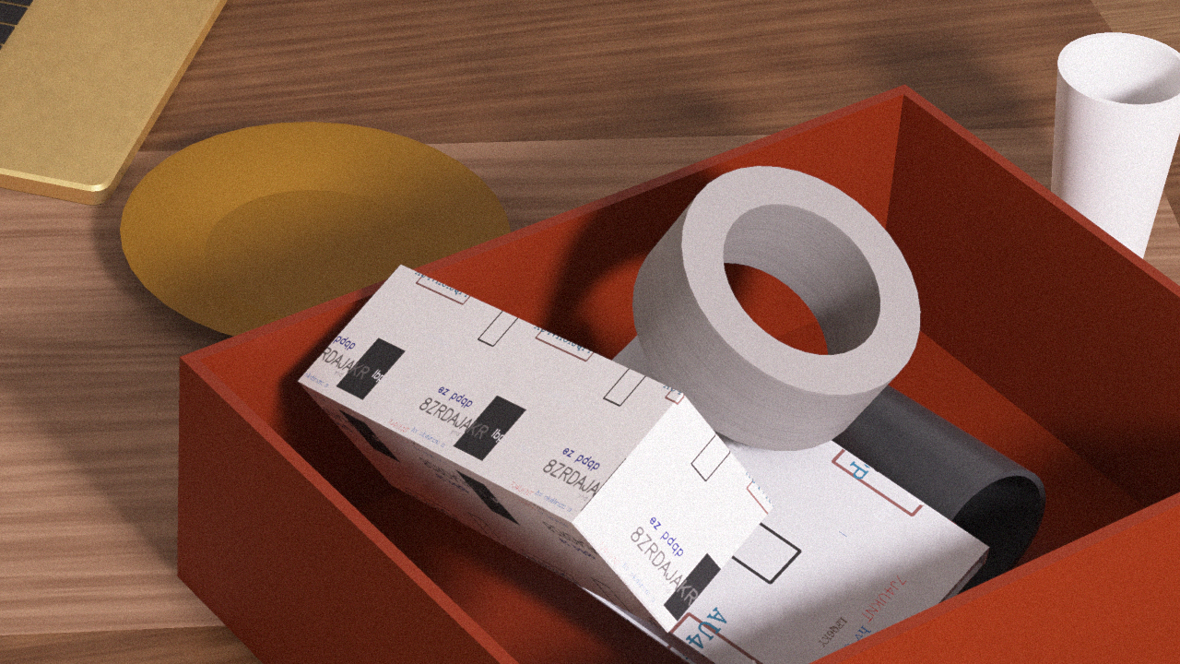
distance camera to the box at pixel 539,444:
1.66 m
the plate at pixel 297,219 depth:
2.04 m
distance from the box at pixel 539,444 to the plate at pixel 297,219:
0.41 m
